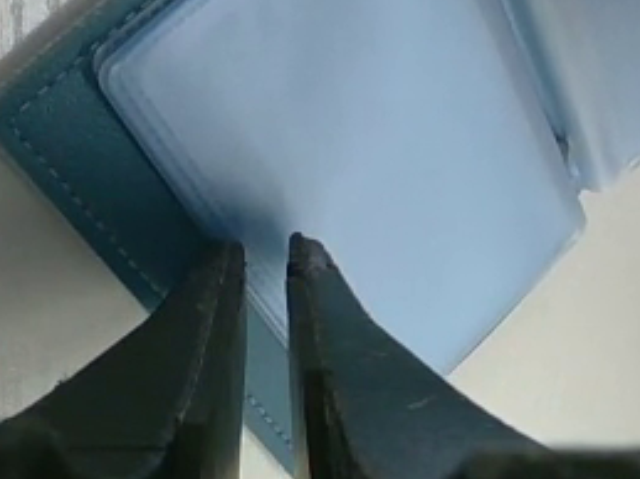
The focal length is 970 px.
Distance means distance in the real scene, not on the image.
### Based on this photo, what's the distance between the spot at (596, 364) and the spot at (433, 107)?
10.8 centimeters

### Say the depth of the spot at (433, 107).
16.0 centimeters

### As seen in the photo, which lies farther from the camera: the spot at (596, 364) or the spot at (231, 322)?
The spot at (596, 364)

